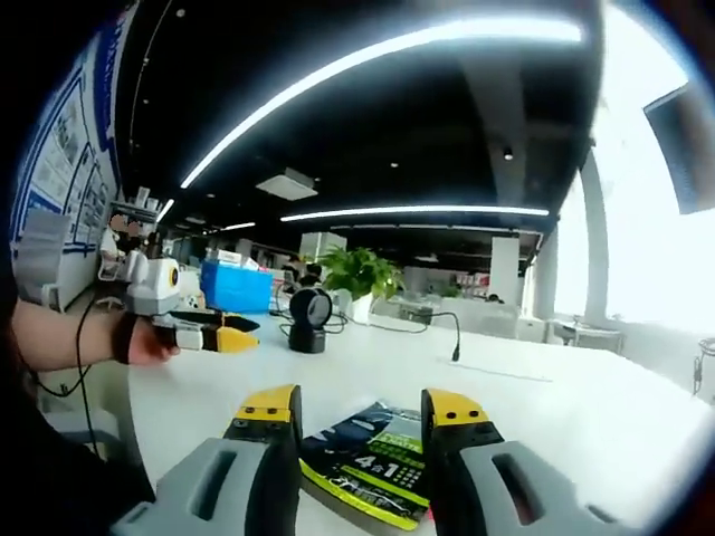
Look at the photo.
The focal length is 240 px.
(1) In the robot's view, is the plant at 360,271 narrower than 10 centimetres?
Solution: No
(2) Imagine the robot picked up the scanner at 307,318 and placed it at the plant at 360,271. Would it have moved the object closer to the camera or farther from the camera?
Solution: farther
